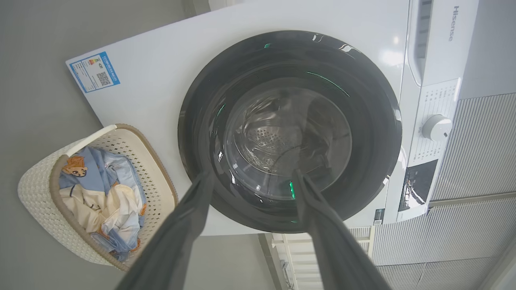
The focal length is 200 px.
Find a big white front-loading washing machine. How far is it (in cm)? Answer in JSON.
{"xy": [269, 88], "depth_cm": 39.8}
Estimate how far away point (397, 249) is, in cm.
165.2
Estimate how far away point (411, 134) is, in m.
0.418
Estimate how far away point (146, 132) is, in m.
0.464
